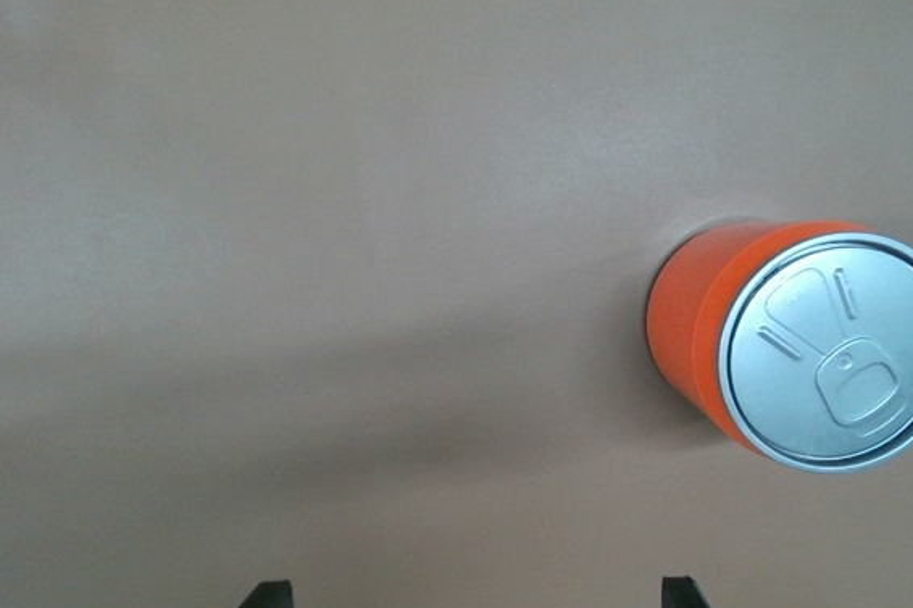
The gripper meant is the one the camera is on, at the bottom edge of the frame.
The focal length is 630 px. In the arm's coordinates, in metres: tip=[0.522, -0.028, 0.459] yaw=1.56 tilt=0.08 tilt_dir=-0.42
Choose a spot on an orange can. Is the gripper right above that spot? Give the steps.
Orange can: at (812, 334)
Where the gripper would land: (519, 332)
Offset right in the picture ≈ 0.200 m
Offset up in the picture ≈ 0.025 m
Picture right, in the arm's axes = (cos(yaw), sin(yaw)) = (cos(1.56), sin(1.56)) = (0.011, 1.000)
Picture up, in the arm's axes = (-sin(yaw), cos(yaw)) = (-1.000, 0.011)
Move = offset right × picture right + offset up × picture up = 0.200 × (0.011, 1.000) + 0.025 × (-1.000, 0.011) = (-0.023, 0.200) m
New position = tip + move = (0.522, -0.028) + (-0.023, 0.200) = (0.499, 0.172) m
Length of the move = √((-0.023)² + 0.200²) = 0.201 m
Lined up (within 0.02 m)? 0.201 ≥ 0.02, so no
